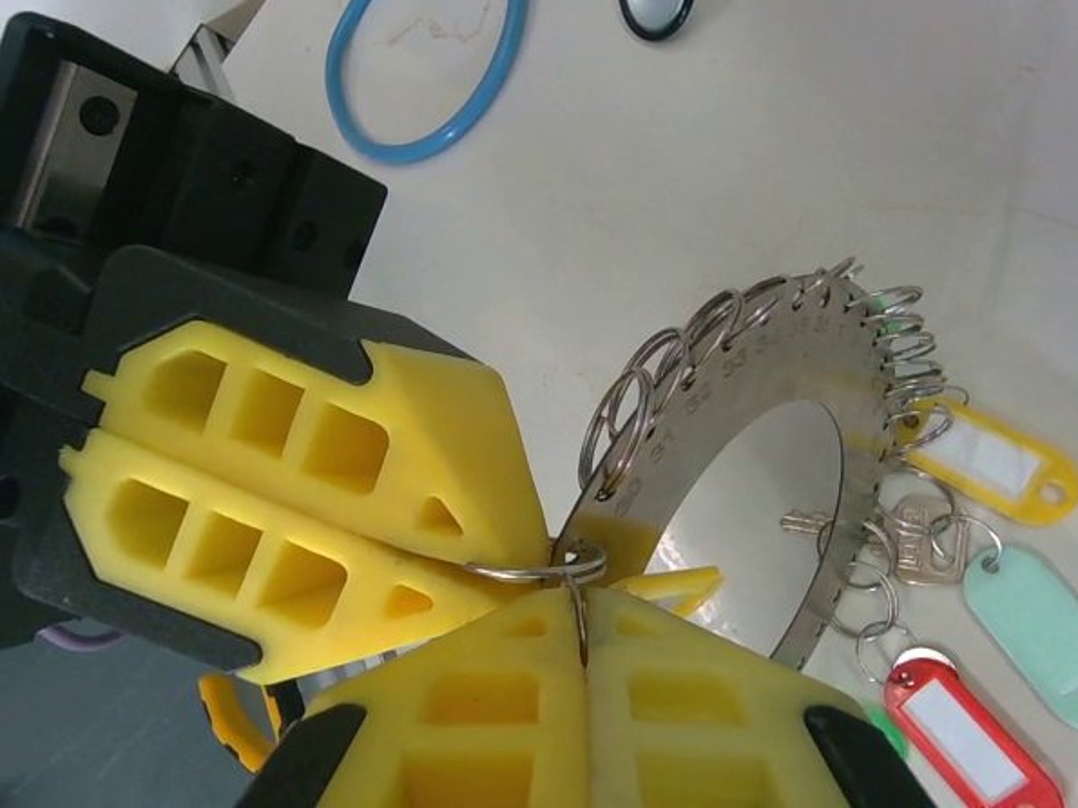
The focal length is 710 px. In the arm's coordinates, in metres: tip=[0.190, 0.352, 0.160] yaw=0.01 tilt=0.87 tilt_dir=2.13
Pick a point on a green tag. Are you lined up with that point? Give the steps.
Green tag: pixel (1057, 644)
Going straight down, the gripper lands at: (832, 587)
Gap right in the picture ≈ 0.054 m
Gap up in the picture ≈ -0.013 m
Picture right, in the arm's axes = (cos(yaw), sin(yaw)) = (cos(0.01), sin(0.01)) = (1.000, 0.010)
Picture up, in the arm's axes = (-sin(yaw), cos(yaw)) = (-0.010, 1.000)
Move = gap right * picture right + gap up * picture up = 0.054 * (1.000, 0.010) + (-0.013) * (-0.010, 1.000) = (0.054, -0.012) m
New position = tip + move = (0.190, 0.352) + (0.054, -0.012) = (0.244, 0.340) m
Length of the move = sqrt(0.054^2 + (-0.012)^2) = 0.055 m
Lined up (within 0.02 m)? 0.055 >= 0.02, so no
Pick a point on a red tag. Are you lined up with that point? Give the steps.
Red tag: pixel (932, 707)
Going straight down, the gripper lands at: (832, 587)
Gap right in the picture ≈ 0.022 m
Gap up in the picture ≈ -0.031 m
Picture right, in the arm's axes = (cos(yaw), sin(yaw)) = (cos(0.01), sin(0.01)) = (1.000, 0.010)
Picture up, in the arm's axes = (-sin(yaw), cos(yaw)) = (-0.010, 1.000)
Move = gap right * picture right + gap up * picture up = 0.022 * (1.000, 0.010) + (-0.031) * (-0.010, 1.000) = (0.022, -0.031) m
New position = tip + move = (0.190, 0.352) + (0.022, -0.031) = (0.212, 0.321) m
Length of the move = sqrt(0.022^2 + (-0.031)^2) = 0.038 m
Lined up (within 0.02 m)? 0.038 >= 0.02, so no
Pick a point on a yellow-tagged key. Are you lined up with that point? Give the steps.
Yellow-tagged key: pixel (1004, 468)
Going straight down, the gripper lands at: (832, 587)
Gap right in the picture ≈ 0.047 m
Gap up in the picture ≈ 0.034 m
Picture right, in the arm's axes = (cos(yaw), sin(yaw)) = (cos(0.01), sin(0.01)) = (1.000, 0.010)
Picture up, in the arm's axes = (-sin(yaw), cos(yaw)) = (-0.010, 1.000)
Move = gap right * picture right + gap up * picture up = 0.047 * (1.000, 0.010) + 0.034 * (-0.010, 1.000) = (0.047, 0.034) m
New position = tip + move = (0.190, 0.352) + (0.047, 0.034) = (0.237, 0.386) m
Length of the move = sqrt(0.047^2 + 0.034^2) = 0.058 m
Lined up (within 0.02 m)? 0.058 >= 0.02, so no
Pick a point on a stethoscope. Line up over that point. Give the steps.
Stethoscope: pixel (649, 11)
Going straight down, the gripper lands at: (832, 587)
Gap right in the picture ≈ -0.054 m
Gap up in the picture ≈ 0.225 m
Picture right, in the arm's axes = (cos(yaw), sin(yaw)) = (cos(0.01), sin(0.01)) = (1.000, 0.010)
Picture up, in the arm's axes = (-sin(yaw), cos(yaw)) = (-0.010, 1.000)
Move = gap right * picture right + gap up * picture up = -0.054 * (1.000, 0.010) + 0.225 * (-0.010, 1.000) = (-0.056, 0.224) m
New position = tip + move = (0.190, 0.352) + (-0.056, 0.224) = (0.134, 0.576) m
Length of the move = sqrt((-0.056)^2 + 0.224^2) = 0.231 m
Already lined up (within 0.02 m)? 0.231 >= 0.02, so no
